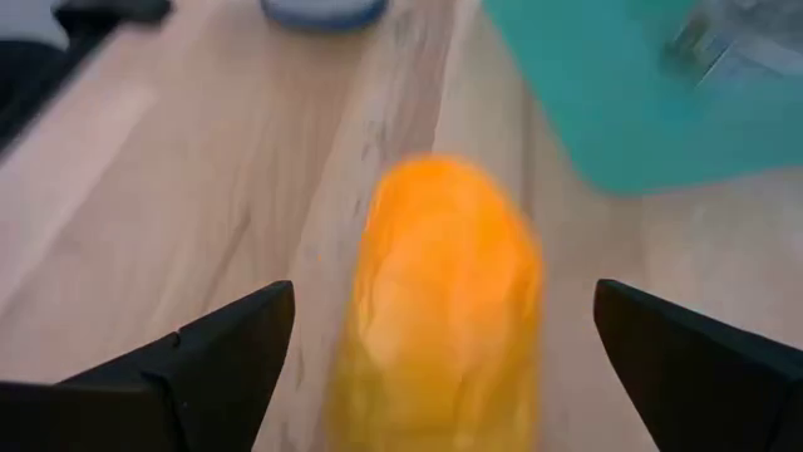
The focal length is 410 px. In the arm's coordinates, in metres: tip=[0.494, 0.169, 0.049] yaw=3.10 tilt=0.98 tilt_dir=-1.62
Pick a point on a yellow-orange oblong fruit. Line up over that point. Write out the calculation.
Yellow-orange oblong fruit: at (433, 387)
Where the gripper would land: (441, 310)
Gap right in the picture ≈ -0.003 m
Gap up in the picture ≈ -0.020 m
Picture right, in the arm's axes = (cos(yaw), sin(yaw)) = (cos(3.10), sin(3.10)) = (-0.999, 0.042)
Picture up, in the arm's axes = (-sin(yaw), cos(yaw)) = (-0.042, -0.999)
Move = gap right * picture right + gap up * picture up = -0.003 * (-0.999, 0.042) + (-0.020) * (-0.042, -0.999) = (0.004, 0.020) m
New position = tip + move = (0.494, 0.169) + (0.004, 0.020) = (0.498, 0.189) m
Length of the move = sqrt(0.004^2 + 0.020^2) = 0.02040 m
Lined up to begin with (within 0.02 m)? 0.02040 >= 0.02, so no
